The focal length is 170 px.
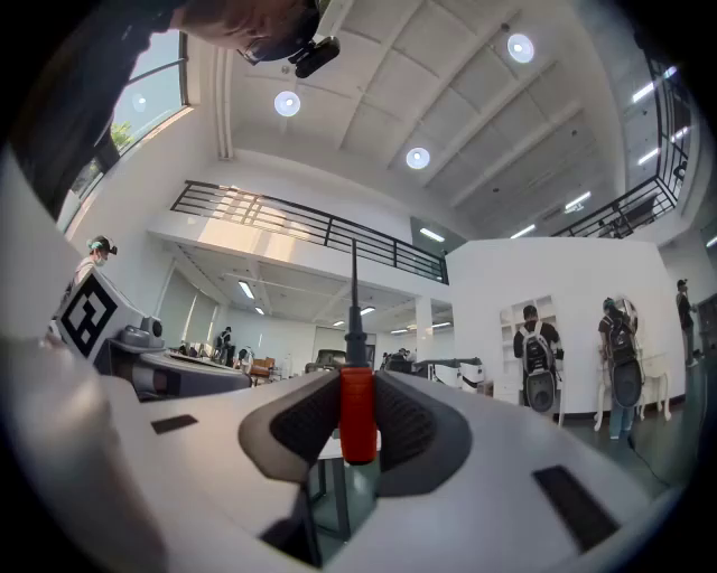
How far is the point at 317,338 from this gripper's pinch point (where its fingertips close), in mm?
6822

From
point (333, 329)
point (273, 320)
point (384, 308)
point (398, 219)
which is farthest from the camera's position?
point (333, 329)

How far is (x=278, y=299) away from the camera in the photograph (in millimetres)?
4930

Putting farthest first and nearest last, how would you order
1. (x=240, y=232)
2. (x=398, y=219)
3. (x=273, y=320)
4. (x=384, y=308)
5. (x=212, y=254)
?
1. (x=273, y=320)
2. (x=384, y=308)
3. (x=398, y=219)
4. (x=212, y=254)
5. (x=240, y=232)

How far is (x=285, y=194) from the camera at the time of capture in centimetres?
309.9

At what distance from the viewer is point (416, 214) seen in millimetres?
4438

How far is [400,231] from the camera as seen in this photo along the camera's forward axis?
419.8 centimetres

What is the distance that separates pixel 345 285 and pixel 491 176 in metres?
5.19

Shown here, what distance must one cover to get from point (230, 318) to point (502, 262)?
8118 mm

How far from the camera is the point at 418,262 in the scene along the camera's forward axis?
385.1cm

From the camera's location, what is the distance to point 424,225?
18.352ft

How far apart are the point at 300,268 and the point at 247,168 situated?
2845 millimetres

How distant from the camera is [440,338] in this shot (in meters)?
6.19

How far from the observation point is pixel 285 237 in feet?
8.35

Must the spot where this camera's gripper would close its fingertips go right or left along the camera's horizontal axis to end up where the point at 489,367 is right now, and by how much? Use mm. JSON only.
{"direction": "right", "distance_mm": 2216}

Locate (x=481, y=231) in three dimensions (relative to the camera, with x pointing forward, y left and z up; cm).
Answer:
(569.4, -465.9, 228.8)

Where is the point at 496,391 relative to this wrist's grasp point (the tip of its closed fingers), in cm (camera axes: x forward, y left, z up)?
(177.2, -197.9, -145.1)

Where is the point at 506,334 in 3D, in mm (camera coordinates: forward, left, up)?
(2286, -2413, -754)

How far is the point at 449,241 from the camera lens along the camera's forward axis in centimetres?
596.2

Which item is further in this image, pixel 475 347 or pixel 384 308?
pixel 384 308

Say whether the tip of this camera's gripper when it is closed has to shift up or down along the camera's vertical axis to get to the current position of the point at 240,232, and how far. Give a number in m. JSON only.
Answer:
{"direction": "up", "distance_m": 0.950}

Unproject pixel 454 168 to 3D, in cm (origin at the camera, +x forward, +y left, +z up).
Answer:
(393.8, -264.3, 349.3)

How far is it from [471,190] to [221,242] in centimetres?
637.7

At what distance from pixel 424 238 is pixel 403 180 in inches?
92.39

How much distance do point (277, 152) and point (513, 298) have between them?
223.30 inches

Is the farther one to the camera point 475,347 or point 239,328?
point 239,328

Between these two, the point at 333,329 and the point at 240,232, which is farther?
the point at 333,329
